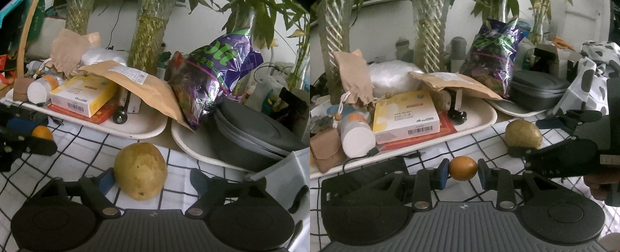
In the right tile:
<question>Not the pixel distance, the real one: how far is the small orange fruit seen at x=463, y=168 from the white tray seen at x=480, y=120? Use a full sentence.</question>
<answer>The direct distance between the small orange fruit seen at x=463, y=168 and the white tray seen at x=480, y=120 works out to 15.4 centimetres.</answer>
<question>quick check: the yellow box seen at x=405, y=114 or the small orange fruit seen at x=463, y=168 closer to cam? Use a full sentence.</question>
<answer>Between the yellow box seen at x=405, y=114 and the small orange fruit seen at x=463, y=168, the one closer to the camera is the small orange fruit.</answer>
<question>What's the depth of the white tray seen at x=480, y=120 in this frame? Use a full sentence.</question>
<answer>Seen from the camera, the white tray seen at x=480, y=120 lies at a depth of 27.6 centimetres.</answer>
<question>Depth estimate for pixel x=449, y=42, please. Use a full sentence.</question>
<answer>Pixel x=449, y=42 is at a depth of 67.6 centimetres.</answer>
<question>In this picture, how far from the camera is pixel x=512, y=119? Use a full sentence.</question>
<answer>Along the camera's viewing axis, pixel x=512, y=119 is 29.7 centimetres out.</answer>
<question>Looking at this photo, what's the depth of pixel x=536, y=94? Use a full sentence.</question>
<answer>Pixel x=536, y=94 has a depth from the camera of 27.8 centimetres.</answer>
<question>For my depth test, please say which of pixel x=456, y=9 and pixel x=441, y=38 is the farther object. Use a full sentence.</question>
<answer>Of pixel x=456, y=9 and pixel x=441, y=38, the one sitting further away is pixel x=456, y=9.</answer>
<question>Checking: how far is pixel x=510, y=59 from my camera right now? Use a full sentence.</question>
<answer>From the viewpoint of this photo, pixel x=510, y=59 is 29.8 centimetres away.</answer>
